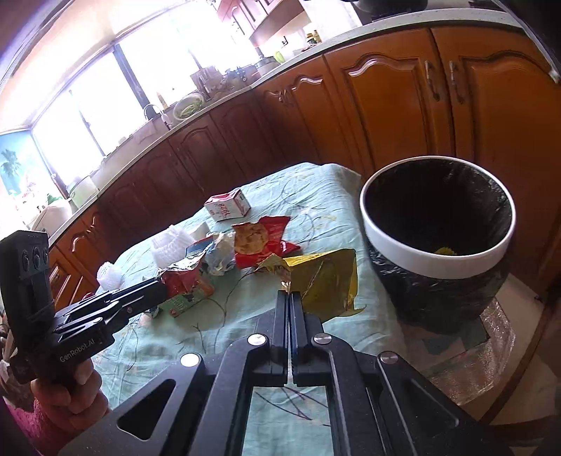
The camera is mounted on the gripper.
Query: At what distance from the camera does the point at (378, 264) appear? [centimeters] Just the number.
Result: 21.5
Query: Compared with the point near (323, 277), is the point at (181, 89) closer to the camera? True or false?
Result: False
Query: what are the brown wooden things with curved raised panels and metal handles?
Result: kitchen cabinets
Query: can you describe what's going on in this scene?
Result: it's a tilted view of a kitchen, with a black gripper reaching in from the bottom and holding something gold-coloured. several packets and crumpled bits lie on a pale green patterned cloth, next to an open bin with a white rim. another black gripper is on the left with a person's hand at it, and bright windows are behind.
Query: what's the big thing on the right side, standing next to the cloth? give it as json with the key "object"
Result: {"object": "trash bin"}
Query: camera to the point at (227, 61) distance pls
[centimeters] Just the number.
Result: 154.6
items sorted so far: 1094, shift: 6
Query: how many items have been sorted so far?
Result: 1094 items have been sorted so far.
